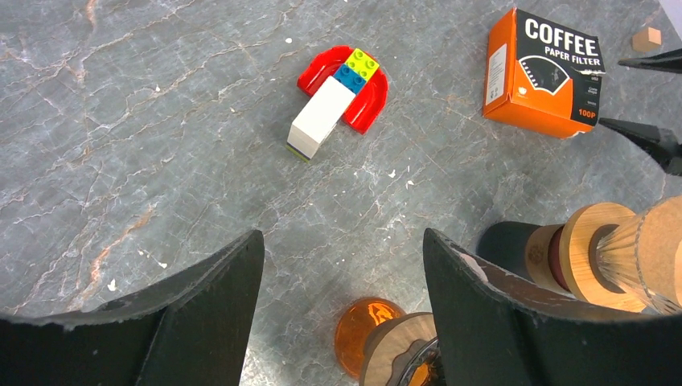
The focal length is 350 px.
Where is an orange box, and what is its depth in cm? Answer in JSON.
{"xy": [545, 63], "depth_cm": 43.6}
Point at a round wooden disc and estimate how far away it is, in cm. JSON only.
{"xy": [605, 213], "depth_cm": 30.9}
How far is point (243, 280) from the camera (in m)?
0.12
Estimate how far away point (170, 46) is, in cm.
38.1
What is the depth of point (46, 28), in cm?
35.4
